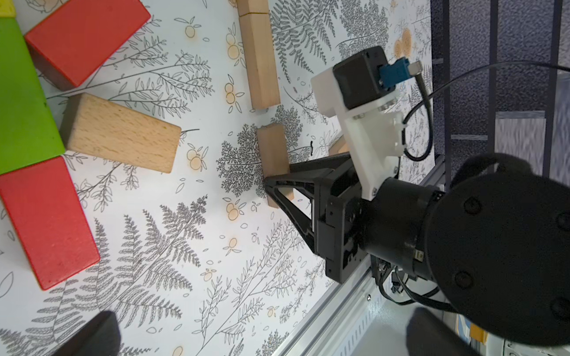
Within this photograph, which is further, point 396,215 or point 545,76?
point 545,76

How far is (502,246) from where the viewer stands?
12.5 cm

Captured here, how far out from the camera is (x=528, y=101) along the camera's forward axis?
2.084 feet

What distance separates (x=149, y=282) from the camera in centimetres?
21.1

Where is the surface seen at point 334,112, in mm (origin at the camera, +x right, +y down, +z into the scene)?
(36, -46, 221)

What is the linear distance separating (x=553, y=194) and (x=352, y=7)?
1.113 feet

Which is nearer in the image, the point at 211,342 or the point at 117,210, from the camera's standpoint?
the point at 117,210

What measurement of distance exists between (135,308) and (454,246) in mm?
199

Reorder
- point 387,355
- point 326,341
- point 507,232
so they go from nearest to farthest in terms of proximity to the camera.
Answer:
point 507,232, point 326,341, point 387,355

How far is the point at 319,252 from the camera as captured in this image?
0.769ft

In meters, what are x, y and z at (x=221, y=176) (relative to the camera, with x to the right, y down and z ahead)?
(-0.055, -0.001, 0.251)

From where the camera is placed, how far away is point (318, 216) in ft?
0.77

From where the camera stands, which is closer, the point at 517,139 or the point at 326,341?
the point at 326,341

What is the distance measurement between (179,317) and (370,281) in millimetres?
348

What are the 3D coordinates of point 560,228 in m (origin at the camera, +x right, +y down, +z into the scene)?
(0.098, 0.016, 0.118)

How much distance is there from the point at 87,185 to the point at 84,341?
121 millimetres

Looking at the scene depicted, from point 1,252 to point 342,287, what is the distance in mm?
381

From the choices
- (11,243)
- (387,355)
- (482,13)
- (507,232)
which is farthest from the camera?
(482,13)

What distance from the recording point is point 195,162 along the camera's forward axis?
8.98 inches

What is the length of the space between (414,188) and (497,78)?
1.909 feet

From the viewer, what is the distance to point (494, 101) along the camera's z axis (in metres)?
0.67

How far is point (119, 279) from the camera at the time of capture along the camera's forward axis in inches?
7.67

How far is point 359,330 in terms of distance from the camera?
483 mm
